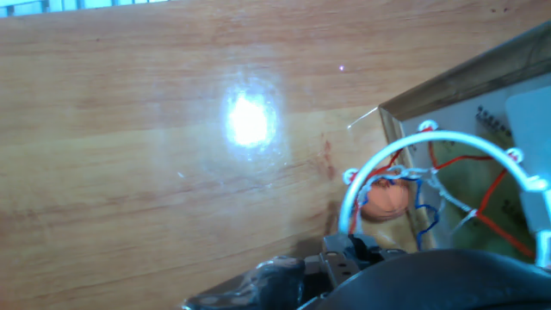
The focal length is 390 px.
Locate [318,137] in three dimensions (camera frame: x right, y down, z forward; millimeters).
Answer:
(49, -27, 512)

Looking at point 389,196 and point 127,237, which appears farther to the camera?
point 127,237

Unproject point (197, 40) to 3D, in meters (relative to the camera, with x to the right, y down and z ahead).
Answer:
(-0.109, -0.153, 0.509)

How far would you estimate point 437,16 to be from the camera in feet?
1.714

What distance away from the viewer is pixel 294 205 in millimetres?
508

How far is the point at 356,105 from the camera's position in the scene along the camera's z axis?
1.691ft

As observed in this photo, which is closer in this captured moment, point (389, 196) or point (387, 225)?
point (389, 196)

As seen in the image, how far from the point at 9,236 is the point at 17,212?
3.2 centimetres

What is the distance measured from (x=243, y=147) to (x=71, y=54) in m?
0.250

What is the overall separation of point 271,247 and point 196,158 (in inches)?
5.93

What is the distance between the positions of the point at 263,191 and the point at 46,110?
0.966ft

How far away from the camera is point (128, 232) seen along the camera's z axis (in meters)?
0.498

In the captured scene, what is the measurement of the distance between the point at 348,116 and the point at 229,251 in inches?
9.21

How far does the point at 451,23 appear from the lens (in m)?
0.523

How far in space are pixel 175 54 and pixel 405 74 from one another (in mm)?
304

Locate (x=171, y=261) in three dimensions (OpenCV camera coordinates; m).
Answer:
(-0.140, 0.132, 0.499)

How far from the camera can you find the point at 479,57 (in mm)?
303

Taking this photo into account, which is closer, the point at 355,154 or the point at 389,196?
the point at 389,196

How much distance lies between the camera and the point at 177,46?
50.8 centimetres

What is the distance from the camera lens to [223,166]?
0.506m

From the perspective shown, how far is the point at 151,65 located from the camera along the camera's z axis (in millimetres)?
506
